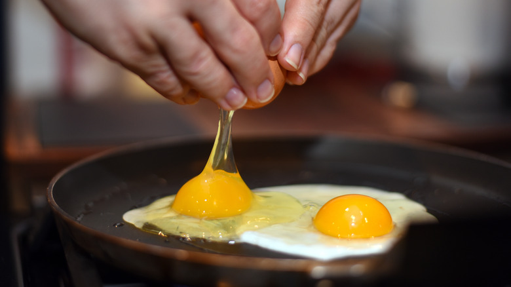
Report the depth value at the egg yolk at pixel (213, 195).
(a) 252 mm
(b) 704 mm
(c) 421 mm
c
Farther one, the point at (107, 41) or the point at (333, 14)?
(a) the point at (107, 41)
(b) the point at (333, 14)
b
Which lies at the greater depth: the point at (377, 162) or the yellow yolk dome at pixel (354, 217)?
(a) the point at (377, 162)
(b) the yellow yolk dome at pixel (354, 217)
a
